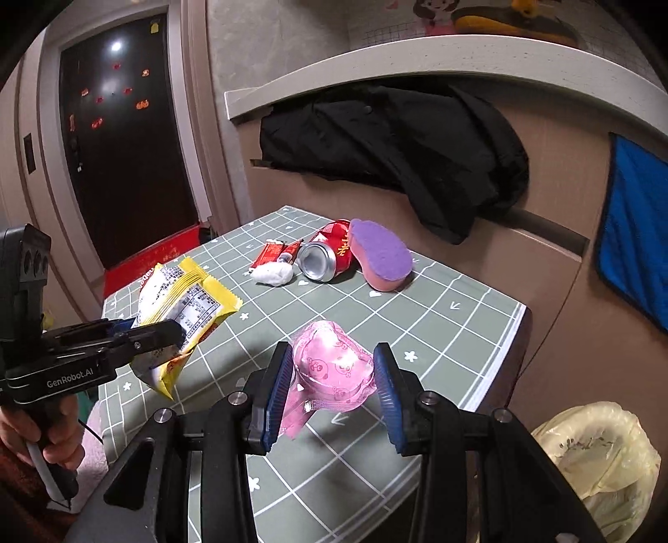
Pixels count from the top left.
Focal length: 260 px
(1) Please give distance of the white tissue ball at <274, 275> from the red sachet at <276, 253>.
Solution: It comes to 3.3 inches.
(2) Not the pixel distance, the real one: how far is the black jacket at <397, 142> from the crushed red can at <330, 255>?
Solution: Around 7.6 inches, point to point.
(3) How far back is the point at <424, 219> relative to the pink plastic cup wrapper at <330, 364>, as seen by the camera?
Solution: By about 8.4 inches.
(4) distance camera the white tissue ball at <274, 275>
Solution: Its depth is about 14.4 inches.
